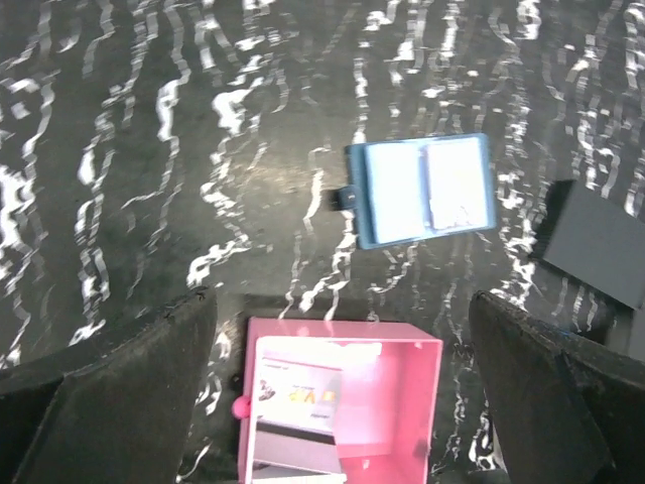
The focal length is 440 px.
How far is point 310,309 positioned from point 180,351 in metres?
0.32

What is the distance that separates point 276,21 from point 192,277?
24.8 cm

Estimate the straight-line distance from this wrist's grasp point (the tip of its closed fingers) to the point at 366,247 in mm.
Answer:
289

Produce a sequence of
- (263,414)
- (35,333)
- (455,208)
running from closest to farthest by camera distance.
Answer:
(35,333) < (263,414) < (455,208)

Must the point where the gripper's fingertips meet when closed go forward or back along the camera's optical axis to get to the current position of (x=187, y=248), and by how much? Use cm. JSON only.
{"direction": "forward", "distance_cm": 25.3}

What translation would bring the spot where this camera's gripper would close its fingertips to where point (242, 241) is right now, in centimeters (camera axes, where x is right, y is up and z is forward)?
(-8.1, 2.0, 26.4)

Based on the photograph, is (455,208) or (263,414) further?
(455,208)

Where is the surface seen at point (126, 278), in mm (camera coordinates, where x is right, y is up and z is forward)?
(-171, -32, 391)

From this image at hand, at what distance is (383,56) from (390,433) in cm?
39.0

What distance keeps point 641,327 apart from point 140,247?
0.58 m

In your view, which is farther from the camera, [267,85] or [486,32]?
[486,32]

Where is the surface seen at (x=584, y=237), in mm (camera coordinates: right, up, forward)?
(301, 5, 481)

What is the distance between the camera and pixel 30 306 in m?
0.37

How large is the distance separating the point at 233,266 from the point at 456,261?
0.776ft

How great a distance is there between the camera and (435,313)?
18.43 inches

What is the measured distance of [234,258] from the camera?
41.2 centimetres

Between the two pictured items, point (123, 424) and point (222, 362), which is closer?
point (123, 424)

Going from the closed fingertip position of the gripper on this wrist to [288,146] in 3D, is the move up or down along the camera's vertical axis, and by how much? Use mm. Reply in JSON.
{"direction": "up", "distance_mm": 109}

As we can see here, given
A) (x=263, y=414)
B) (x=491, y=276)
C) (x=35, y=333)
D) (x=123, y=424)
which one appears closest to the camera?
(x=123, y=424)

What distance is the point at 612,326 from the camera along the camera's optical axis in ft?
1.75

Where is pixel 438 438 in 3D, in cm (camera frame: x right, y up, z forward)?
(13.2, -22.1, 48.1)

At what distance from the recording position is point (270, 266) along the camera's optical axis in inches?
16.57

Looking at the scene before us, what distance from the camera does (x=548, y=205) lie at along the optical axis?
49.5 cm

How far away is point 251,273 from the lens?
16.41 inches

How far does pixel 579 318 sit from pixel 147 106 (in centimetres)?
53.3

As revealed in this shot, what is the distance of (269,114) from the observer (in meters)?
0.41

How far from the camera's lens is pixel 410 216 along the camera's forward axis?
43.9 cm
